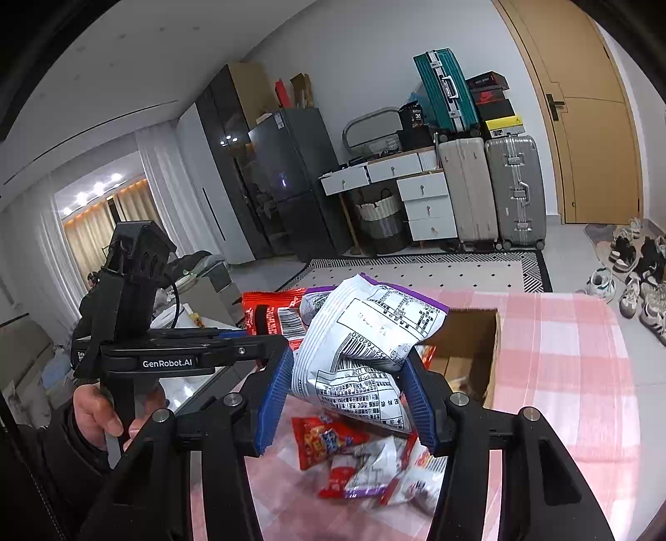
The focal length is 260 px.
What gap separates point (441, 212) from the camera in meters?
1.652

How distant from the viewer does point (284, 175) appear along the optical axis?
7.072 feet

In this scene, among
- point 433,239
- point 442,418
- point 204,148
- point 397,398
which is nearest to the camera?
point 442,418

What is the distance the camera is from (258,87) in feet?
6.574

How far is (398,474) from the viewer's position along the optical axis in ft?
0.660

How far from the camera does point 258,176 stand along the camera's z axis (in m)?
2.387

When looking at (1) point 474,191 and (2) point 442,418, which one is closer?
(2) point 442,418

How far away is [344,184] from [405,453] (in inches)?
76.72

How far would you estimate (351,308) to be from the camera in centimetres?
11.3

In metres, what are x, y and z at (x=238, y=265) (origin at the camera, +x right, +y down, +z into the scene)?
(-1.517, -0.316, 3.465)

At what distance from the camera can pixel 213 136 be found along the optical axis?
2362 millimetres

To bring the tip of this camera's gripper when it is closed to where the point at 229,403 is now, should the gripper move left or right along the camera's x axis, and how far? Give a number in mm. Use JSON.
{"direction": "left", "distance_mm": 39}

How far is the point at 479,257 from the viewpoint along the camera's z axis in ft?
4.977

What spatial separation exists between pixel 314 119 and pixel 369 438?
249.3cm

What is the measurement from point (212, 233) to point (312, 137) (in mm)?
2136

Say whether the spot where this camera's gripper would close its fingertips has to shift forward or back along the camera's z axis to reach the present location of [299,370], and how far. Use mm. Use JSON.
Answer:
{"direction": "back", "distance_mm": 24}

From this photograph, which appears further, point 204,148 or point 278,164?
point 204,148

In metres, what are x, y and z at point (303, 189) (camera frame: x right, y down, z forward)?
(-0.356, -0.868, 2.129)

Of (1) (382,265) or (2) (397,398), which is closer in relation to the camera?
(2) (397,398)

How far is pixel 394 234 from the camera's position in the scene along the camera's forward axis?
1.991m

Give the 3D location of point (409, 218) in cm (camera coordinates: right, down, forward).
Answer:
(49.2, -51.4, 181.7)

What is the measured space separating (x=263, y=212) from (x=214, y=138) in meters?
1.177

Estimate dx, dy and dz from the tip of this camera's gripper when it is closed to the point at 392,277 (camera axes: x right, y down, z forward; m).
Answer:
(0.327, -0.105, 1.565)

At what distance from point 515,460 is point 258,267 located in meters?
3.267

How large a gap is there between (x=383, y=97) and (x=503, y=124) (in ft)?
3.495

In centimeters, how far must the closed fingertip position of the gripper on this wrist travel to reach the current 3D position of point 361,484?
17.5

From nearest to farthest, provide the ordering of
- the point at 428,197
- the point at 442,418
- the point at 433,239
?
the point at 442,418 → the point at 428,197 → the point at 433,239
